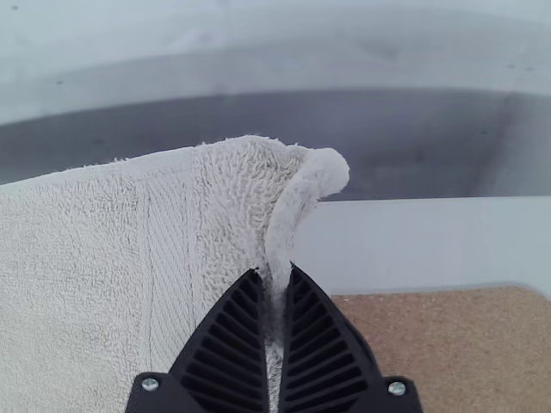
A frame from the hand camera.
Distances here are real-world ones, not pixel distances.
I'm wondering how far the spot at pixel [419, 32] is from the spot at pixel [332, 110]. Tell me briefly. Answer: My estimate is 6.8 inches.
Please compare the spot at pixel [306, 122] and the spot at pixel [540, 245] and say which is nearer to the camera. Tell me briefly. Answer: Looks like the spot at pixel [540, 245].
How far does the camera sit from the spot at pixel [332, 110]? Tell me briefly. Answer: Roughly 23.9 inches.
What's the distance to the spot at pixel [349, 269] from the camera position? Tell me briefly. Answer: The spot at pixel [349, 269] sits about 9.9 inches away.
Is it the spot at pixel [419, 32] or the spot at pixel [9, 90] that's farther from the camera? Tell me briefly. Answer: The farther one is the spot at pixel [9, 90].
